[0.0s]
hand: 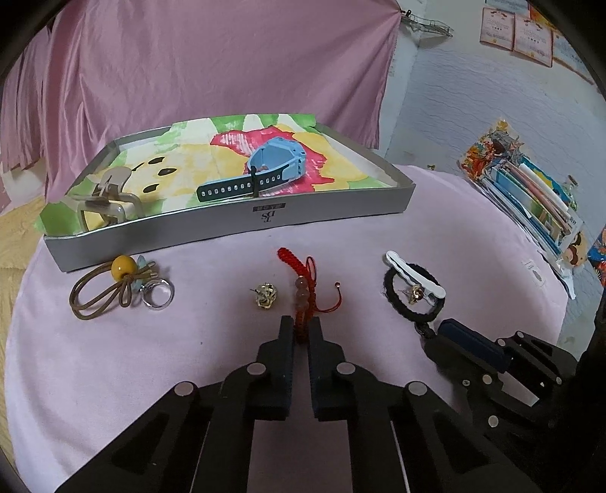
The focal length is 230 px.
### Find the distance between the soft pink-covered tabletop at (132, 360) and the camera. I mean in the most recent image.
Roughly 9cm.

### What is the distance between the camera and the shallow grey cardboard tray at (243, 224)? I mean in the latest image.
Roughly 16cm.

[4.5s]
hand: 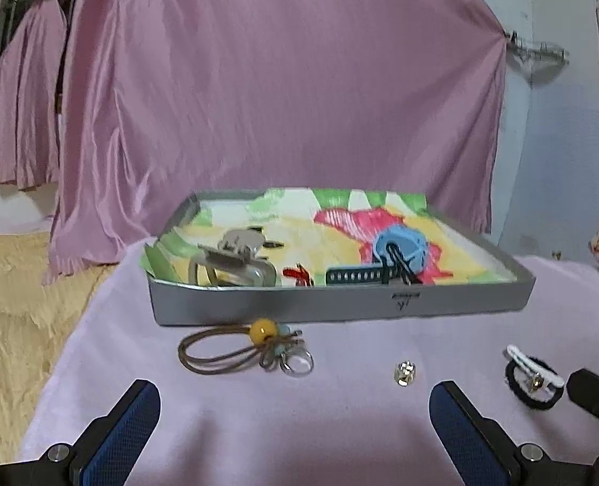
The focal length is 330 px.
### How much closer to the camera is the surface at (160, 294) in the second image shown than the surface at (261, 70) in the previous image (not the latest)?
48cm.

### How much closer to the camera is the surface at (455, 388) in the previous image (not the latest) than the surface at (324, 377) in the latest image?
7cm.

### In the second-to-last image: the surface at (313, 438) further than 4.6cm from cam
Yep.

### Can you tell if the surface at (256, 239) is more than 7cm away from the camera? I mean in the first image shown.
Yep.

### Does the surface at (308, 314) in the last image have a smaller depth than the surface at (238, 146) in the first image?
Yep.

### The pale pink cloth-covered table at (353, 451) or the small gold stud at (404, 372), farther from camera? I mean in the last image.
The small gold stud.

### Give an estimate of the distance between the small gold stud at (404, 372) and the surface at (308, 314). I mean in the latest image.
Roughly 8cm.

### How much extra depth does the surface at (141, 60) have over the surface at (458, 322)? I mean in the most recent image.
Roughly 57cm.

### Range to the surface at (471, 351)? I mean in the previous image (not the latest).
Roughly 11cm.

